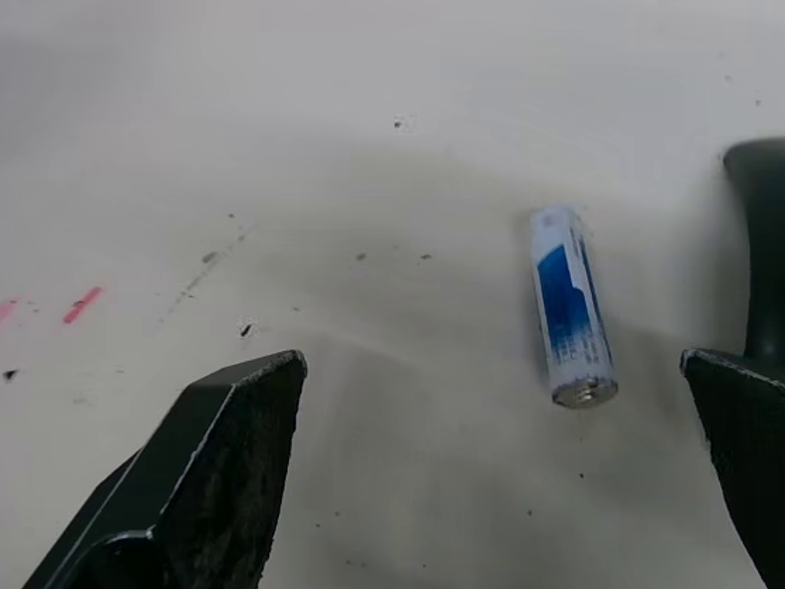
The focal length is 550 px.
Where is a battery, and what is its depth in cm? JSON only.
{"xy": [578, 355], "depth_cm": 11.4}
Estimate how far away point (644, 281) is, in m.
0.131
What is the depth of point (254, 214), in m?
0.150
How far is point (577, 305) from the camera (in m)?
0.121
